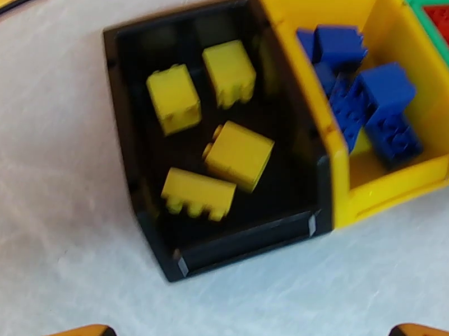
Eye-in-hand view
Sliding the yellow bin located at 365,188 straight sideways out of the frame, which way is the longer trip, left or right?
Left.
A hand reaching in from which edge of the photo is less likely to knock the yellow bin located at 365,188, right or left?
Left.
